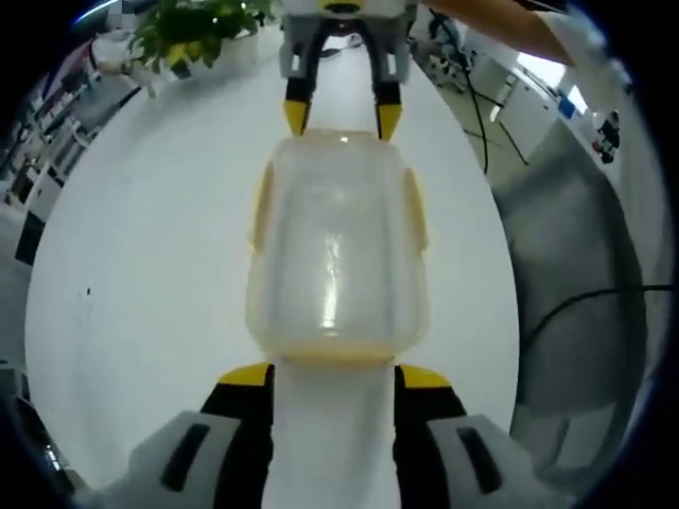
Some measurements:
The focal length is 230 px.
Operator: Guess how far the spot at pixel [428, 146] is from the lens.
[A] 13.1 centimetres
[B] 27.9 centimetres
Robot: [B]
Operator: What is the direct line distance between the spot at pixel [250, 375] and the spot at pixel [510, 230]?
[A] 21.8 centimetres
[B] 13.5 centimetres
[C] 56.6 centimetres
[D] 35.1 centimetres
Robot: [D]
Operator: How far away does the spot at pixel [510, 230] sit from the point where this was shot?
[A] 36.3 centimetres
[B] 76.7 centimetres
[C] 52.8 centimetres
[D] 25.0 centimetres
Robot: [D]
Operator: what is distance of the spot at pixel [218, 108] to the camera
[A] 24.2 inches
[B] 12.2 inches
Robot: [B]
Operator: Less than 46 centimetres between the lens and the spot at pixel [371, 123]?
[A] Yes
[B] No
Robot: [A]
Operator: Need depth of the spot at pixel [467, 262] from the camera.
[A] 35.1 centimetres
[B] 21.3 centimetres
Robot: [B]
